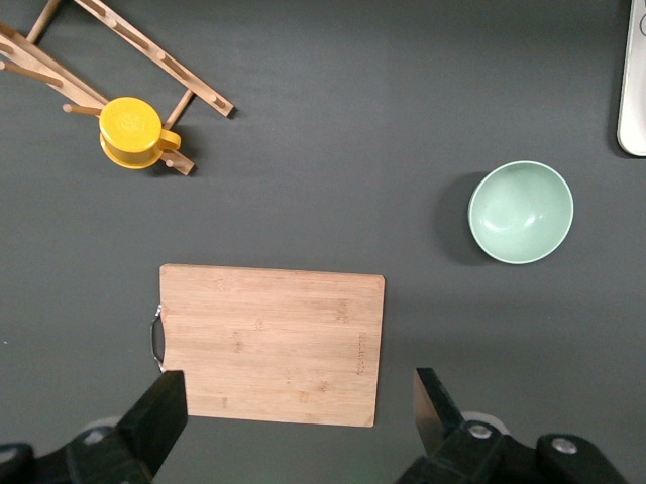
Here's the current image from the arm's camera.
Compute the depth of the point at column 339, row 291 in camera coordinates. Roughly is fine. 57 centimetres.
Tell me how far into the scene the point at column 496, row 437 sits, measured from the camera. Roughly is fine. 10 centimetres or so.
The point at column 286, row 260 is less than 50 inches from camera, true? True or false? True.
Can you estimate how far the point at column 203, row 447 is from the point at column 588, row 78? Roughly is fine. It's about 79 centimetres.
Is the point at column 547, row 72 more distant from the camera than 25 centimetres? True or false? True.
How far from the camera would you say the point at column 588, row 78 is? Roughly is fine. Around 53 centimetres.
